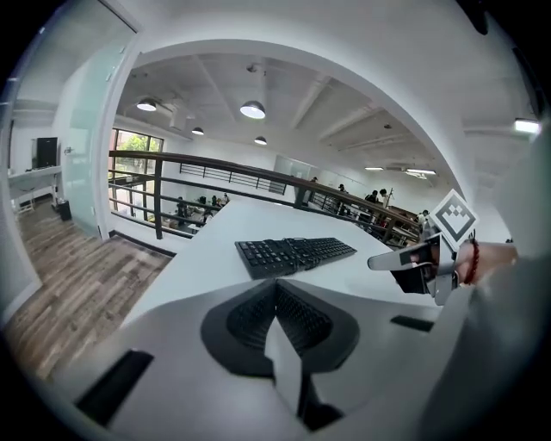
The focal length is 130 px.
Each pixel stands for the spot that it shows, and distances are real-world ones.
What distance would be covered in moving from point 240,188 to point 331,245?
16.246 ft

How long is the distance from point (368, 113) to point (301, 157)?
3064mm

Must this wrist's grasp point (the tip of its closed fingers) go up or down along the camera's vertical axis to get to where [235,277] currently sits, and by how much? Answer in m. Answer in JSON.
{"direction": "down", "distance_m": 0.051}

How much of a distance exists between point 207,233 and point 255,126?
17.434 ft

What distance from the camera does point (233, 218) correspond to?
1.571 ft

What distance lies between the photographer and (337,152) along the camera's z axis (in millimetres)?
5070

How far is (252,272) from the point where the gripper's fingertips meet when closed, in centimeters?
11.8

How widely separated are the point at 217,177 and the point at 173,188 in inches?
70.27

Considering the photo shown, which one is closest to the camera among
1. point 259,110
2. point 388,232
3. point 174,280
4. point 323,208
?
point 174,280

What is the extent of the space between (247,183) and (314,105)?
3688 millimetres

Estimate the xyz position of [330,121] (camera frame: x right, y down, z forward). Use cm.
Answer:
(180.7, -315.3, 351.9)

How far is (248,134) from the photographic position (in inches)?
174.49

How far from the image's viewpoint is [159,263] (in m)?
0.793

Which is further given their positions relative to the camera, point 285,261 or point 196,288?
point 285,261

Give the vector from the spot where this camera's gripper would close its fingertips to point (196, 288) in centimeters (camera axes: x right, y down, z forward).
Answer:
(-12.6, 5.4, 5.6)

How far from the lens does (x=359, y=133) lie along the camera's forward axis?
3478mm

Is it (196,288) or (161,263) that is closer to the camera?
(196,288)

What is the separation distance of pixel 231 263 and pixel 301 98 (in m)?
4.175

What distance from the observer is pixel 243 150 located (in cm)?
468.2

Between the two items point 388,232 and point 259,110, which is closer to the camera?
point 388,232

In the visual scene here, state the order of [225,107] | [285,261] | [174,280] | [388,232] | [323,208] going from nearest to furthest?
[174,280] → [285,261] → [388,232] → [225,107] → [323,208]

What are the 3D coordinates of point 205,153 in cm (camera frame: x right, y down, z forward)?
(-269.2, -249.6, 441.7)

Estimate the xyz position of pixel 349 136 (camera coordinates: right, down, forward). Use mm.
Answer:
(2684, -2923, 3852)

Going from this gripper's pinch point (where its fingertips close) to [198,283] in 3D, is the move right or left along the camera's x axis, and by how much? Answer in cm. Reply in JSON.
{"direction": "left", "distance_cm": 12.8}

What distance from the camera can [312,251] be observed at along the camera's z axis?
32.9 centimetres

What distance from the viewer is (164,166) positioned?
3716 mm

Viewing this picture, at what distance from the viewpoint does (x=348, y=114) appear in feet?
9.395
